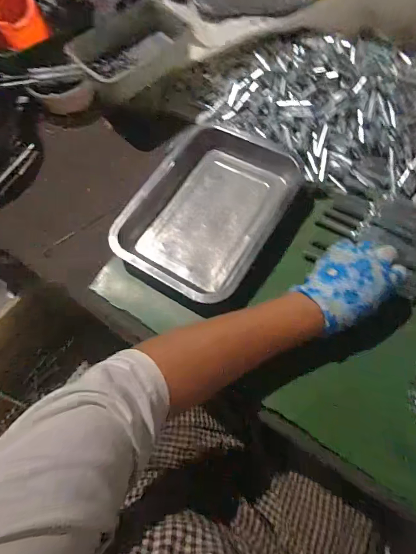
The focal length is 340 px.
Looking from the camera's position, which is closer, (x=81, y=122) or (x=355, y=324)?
(x=355, y=324)

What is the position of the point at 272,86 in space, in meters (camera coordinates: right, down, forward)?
(0.101, -0.298, 0.528)

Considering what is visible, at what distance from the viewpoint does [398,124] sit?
0.495m

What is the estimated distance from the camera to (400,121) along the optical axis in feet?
1.626

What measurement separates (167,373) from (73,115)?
0.469 meters

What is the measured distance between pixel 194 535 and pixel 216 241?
1.082ft

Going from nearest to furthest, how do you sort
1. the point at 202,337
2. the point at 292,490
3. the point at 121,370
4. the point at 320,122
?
the point at 121,370
the point at 202,337
the point at 292,490
the point at 320,122

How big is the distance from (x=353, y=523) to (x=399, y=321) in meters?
0.263

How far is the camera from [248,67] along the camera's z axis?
1.828ft

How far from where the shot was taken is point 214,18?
663mm

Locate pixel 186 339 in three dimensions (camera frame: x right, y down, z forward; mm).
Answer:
(-23, 68, 363)

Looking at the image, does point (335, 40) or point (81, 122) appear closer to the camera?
point (335, 40)

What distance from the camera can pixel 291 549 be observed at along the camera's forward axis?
421 millimetres

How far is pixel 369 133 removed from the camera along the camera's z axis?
1.641 ft

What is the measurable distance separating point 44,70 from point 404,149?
1.905 ft

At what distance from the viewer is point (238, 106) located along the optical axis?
1.814ft

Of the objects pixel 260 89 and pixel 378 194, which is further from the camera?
pixel 260 89

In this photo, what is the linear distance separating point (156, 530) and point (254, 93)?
22.62 inches

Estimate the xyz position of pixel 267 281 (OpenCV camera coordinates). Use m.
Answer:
(0.078, 0.005, 0.440)

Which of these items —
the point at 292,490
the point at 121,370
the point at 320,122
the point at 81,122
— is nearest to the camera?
the point at 121,370

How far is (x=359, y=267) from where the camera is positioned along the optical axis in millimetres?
368

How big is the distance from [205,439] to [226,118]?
515mm

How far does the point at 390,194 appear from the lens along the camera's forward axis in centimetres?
47.9
